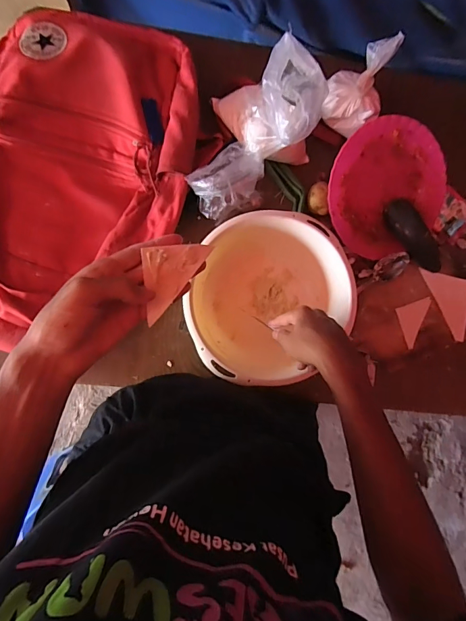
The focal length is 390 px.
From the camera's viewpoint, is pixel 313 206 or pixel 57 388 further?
pixel 313 206

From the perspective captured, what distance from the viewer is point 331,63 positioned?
94.5 cm

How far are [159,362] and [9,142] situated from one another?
1.299 feet

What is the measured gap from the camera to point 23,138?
574 mm

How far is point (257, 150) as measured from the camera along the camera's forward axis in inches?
23.01

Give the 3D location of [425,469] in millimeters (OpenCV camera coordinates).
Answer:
(730, 602, 1472)

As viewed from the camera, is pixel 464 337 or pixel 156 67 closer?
pixel 156 67

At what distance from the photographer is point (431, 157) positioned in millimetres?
653

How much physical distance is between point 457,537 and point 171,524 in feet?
5.519

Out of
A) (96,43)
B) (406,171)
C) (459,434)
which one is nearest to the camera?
(96,43)

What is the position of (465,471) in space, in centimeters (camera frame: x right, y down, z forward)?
(89.3, 61.8, 149.1)

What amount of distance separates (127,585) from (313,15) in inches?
42.49

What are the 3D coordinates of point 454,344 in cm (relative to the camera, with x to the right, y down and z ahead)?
(38.7, 5.9, 67.8)

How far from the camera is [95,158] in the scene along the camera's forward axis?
611mm

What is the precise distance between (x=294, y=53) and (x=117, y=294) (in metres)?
0.462

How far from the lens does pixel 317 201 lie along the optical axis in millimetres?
642

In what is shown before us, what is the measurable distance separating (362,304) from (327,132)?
0.298 meters

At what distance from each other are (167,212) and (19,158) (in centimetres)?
23.1

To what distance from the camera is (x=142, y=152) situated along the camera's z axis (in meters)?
0.590

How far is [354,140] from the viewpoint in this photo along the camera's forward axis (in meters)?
0.598

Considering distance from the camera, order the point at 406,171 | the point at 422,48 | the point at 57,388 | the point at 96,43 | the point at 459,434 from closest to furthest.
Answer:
the point at 57,388 < the point at 96,43 < the point at 406,171 < the point at 422,48 < the point at 459,434

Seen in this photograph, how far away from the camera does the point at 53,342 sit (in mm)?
304

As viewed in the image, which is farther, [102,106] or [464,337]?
[464,337]
